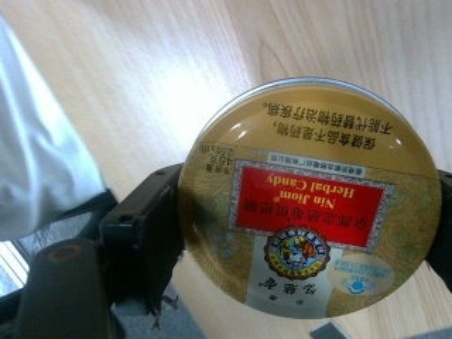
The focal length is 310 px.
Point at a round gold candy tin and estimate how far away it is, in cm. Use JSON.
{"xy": [310, 184], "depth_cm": 7.6}
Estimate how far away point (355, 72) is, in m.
0.174
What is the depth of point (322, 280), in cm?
8.5
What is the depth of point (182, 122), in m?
0.186
